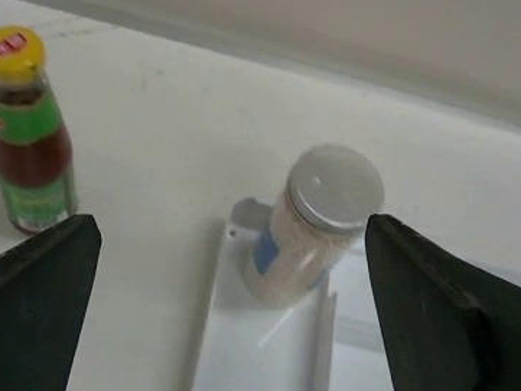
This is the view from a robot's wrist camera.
The breadth of the granule jar is about 5.3 cm.
Of the pair the sauce bottle at <29, 136> and the white plastic divided tray, the one farther out is the white plastic divided tray.
The segment joining the sauce bottle at <29, 136> and the red label at <16, 42> has a length of 6.0 cm.
